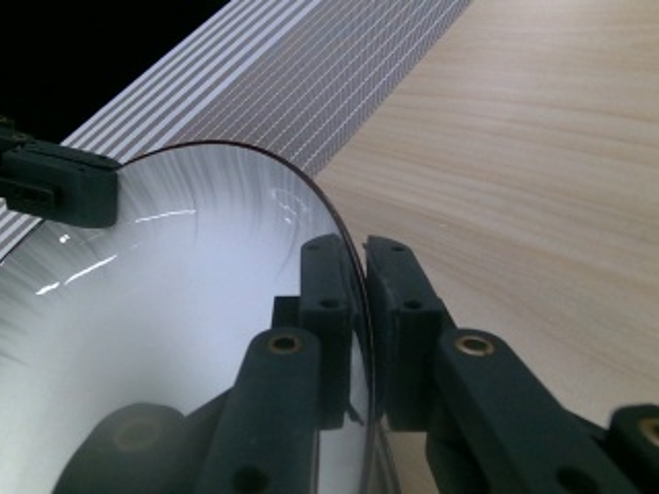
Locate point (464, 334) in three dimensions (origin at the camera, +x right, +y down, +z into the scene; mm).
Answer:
(22, 14, 73)

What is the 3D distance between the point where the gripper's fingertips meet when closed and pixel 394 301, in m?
0.033

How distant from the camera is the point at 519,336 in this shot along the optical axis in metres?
0.152

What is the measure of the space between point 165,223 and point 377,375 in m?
0.118

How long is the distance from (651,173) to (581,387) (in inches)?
3.61

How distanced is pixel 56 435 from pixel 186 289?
74 millimetres

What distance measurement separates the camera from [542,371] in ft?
0.468

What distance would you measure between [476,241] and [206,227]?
0.349ft

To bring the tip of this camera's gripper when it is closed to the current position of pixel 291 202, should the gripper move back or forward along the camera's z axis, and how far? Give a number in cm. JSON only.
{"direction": "forward", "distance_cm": 3.5}

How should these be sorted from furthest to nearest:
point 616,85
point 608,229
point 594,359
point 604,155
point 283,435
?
point 616,85 → point 604,155 → point 608,229 → point 594,359 → point 283,435

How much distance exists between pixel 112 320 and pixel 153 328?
1.8 centimetres

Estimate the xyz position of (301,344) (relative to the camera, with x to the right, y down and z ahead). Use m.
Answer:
(-0.004, 0.015, 0.070)

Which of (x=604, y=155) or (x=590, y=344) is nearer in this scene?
(x=590, y=344)

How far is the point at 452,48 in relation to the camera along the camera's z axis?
0.275 metres

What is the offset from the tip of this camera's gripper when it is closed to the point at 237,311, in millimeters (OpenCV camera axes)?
(-39, 16, 52)

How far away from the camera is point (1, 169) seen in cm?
15.8

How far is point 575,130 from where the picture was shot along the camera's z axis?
199mm

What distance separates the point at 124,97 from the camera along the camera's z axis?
0.428 meters

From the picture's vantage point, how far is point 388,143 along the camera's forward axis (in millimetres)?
239

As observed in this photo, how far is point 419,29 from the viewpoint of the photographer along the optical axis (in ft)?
0.990

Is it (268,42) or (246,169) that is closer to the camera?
(246,169)

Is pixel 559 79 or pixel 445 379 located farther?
pixel 559 79

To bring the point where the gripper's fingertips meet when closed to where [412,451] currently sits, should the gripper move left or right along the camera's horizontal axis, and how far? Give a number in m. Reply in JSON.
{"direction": "right", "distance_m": 0.020}

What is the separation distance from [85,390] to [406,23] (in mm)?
296

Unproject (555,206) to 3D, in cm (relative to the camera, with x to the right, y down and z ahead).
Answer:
(8.9, -1.6, 17.9)

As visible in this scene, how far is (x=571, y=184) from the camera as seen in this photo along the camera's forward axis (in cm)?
18.3

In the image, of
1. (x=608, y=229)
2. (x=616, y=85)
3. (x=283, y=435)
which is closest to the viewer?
(x=283, y=435)
